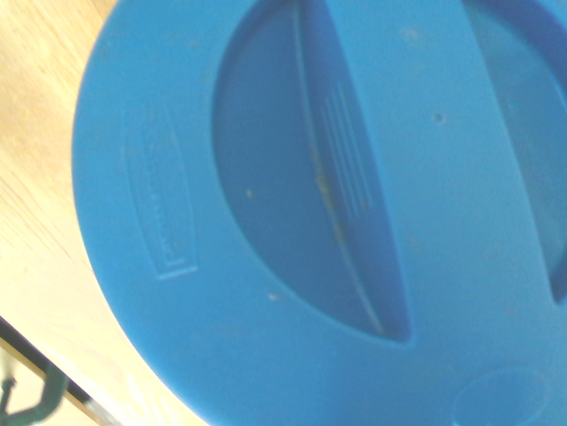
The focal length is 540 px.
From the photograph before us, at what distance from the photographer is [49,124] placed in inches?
14.64

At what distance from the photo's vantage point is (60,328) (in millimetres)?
478

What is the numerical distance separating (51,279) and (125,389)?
0.154 metres

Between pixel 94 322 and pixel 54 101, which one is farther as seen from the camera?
pixel 94 322

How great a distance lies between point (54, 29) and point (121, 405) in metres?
0.374

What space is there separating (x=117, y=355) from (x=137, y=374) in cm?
3.5

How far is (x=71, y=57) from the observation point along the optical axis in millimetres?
350

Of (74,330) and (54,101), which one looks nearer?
(54,101)

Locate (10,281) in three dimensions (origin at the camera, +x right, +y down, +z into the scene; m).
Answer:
(-0.218, 0.055, 0.437)

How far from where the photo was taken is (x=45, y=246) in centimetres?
42.7

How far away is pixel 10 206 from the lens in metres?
0.401

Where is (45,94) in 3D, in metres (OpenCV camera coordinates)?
(-0.157, -0.078, 0.359)

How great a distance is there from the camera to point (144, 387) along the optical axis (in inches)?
21.25

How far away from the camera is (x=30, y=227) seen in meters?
0.414

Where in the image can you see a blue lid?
(310, 213)

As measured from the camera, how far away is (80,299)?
0.463 meters

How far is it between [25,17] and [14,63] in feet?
0.102
